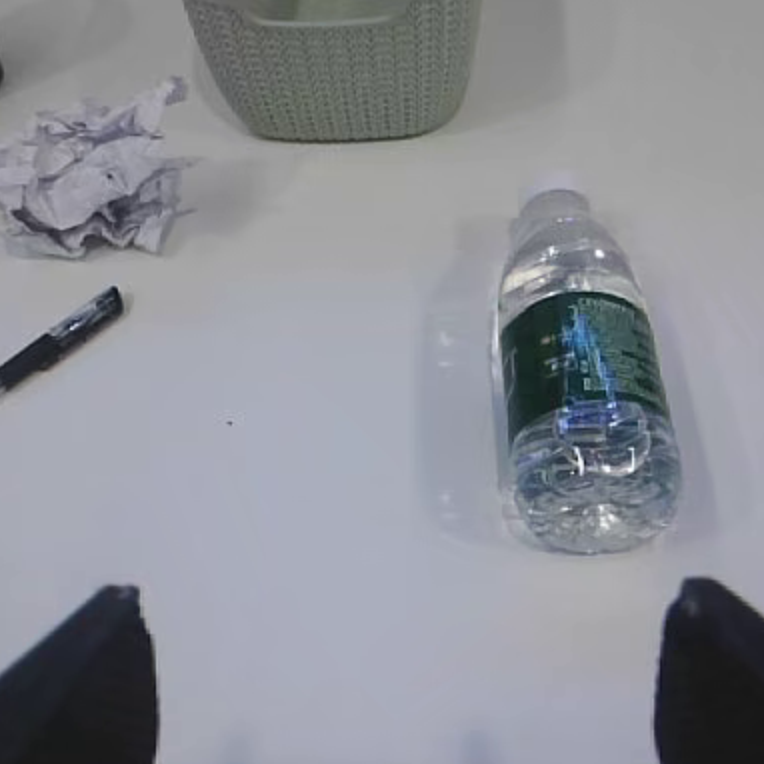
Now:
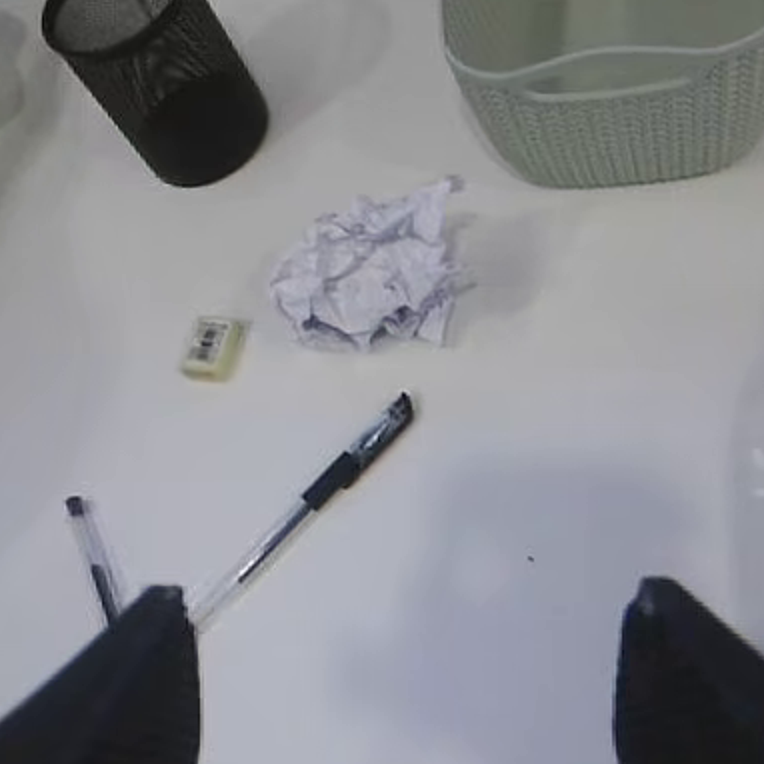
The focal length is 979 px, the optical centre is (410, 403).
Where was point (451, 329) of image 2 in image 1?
[167, 240]
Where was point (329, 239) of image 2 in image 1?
[48, 134]
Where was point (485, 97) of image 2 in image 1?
[212, 19]
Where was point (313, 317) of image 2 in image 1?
[24, 208]
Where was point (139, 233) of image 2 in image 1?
out of view
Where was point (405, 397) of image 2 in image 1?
[114, 290]
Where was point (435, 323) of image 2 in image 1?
[151, 231]
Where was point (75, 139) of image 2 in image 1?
out of view
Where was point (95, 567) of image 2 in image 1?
out of view
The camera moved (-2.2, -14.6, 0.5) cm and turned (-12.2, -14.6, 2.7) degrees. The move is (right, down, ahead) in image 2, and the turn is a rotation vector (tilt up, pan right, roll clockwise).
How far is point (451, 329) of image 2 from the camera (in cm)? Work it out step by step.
Same point in image 1: (167, 240)
Lens distortion: small
With the camera's turn undone = (167, 240) rotated by (12.2, 14.6, -2.7) degrees = (403, 29)
Disparity in y = 29 - 329 = -300 px
Pixels from centre = 29 - 403 = -374 px
Depth = (focal length × move down - pixels from centre × move ahead) / disparity = (979 × (-14.6) - (-374) × 0.5) / (-300) = (-14293.4 - (-187)) / (-300) = -14106.4 / (-300) = 47.0 cm
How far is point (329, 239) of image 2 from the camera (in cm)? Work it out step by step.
Same point in image 1: (48, 134)
Lens distortion: small
With the camera's turn undone = (48, 134) rotated by (12.2, 14.6, -2.7) degrees = (278, -71)
Disparity in y = -71 - 239 = -310 px
Pixels from centre = -71 - 403 = -474 px
Depth = (focal length × move down - pixels from centre × move ahead) / disparity = (979 × (-14.6) - (-474) × 0.5) / (-310) = (-14293.4 - (-237)) / (-310) = -14056.4 / (-310) = 45.3 cm
